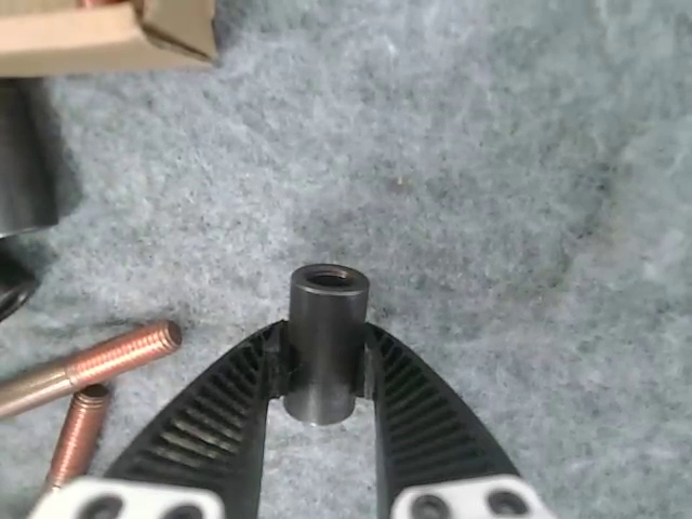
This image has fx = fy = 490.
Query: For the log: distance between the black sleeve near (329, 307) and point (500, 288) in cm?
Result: roughly 5.1 cm
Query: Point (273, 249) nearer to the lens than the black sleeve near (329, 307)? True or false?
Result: false
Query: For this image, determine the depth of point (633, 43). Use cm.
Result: roughly 11.4 cm
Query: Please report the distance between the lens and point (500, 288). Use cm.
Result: roughly 13.0 cm
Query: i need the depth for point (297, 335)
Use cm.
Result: roughly 11.1 cm
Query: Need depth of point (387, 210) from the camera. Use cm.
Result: roughly 12.7 cm
